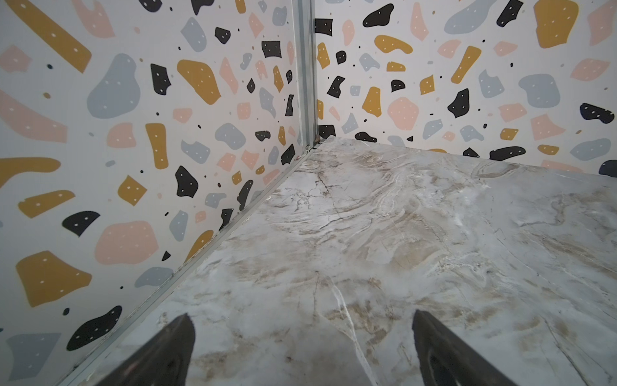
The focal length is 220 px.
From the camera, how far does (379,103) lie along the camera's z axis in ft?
1.503

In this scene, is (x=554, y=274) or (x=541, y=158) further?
(x=541, y=158)

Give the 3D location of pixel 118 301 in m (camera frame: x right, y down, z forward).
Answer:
(-0.221, 0.118, 0.248)

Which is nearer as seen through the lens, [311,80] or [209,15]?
[209,15]

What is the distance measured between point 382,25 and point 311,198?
30.8 centimetres

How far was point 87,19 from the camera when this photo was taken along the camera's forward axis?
19.1cm

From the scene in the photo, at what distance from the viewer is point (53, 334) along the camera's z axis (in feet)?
0.663

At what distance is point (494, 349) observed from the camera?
174 millimetres

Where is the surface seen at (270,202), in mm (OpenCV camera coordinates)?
(-59, 14, 339)

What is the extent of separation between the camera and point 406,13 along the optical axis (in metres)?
0.373

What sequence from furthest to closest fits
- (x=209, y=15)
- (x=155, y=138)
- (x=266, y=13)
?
(x=266, y=13) → (x=209, y=15) → (x=155, y=138)

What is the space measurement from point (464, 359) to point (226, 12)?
397mm

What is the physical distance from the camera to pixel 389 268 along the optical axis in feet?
0.775

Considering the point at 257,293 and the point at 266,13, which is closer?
the point at 257,293

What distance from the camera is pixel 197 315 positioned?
207 mm

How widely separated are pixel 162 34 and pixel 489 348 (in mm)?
415

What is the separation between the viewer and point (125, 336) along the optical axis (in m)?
0.196

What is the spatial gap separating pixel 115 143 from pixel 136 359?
0.232 m

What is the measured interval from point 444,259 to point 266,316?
19.6 cm

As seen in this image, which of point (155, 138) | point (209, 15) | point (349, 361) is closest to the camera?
point (349, 361)

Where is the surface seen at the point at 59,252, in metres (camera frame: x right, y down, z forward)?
(-0.231, 0.051, 0.198)

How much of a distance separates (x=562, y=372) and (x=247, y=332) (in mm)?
242

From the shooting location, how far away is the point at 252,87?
37.3cm
